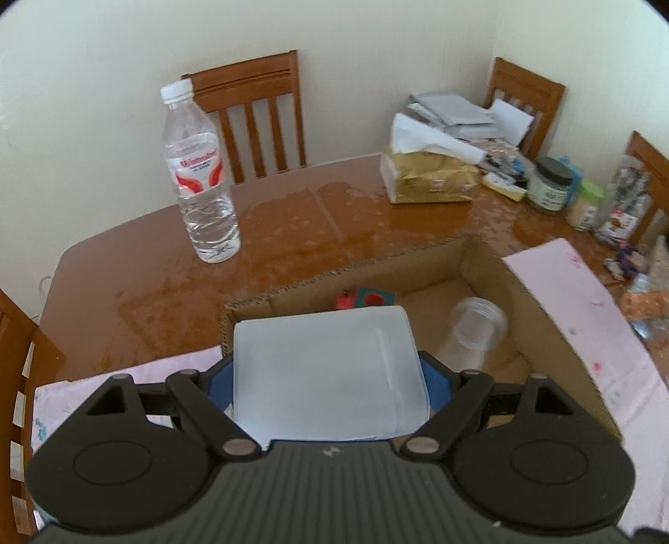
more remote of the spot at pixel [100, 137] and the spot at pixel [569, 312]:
spot at pixel [100, 137]
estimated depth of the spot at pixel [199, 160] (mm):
275
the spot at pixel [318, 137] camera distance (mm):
1115
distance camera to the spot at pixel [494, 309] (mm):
231
